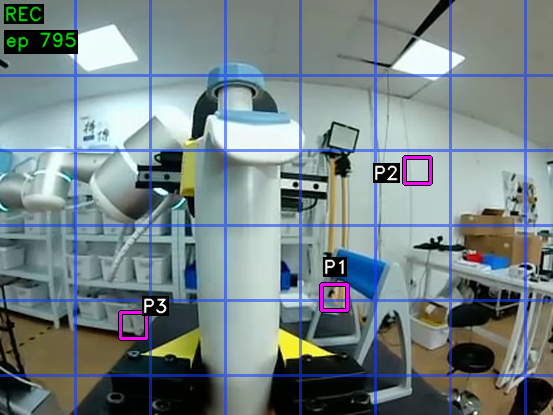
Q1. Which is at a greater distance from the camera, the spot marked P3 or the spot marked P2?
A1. the spot marked P2

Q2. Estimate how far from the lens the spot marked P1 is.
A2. 2.14 meters

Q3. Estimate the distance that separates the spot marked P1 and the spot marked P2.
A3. 1.90 meters

